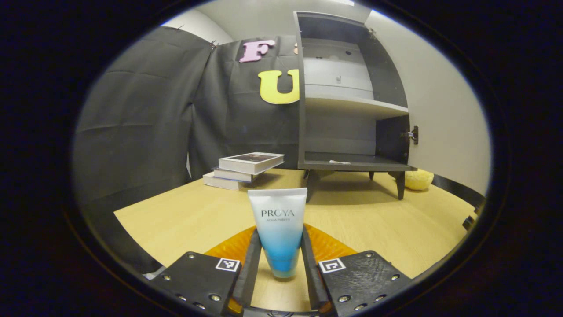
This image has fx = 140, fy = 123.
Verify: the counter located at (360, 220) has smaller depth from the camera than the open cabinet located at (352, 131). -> yep
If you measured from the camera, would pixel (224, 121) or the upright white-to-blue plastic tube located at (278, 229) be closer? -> the upright white-to-blue plastic tube located at (278, 229)
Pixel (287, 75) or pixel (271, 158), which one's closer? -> pixel (271, 158)
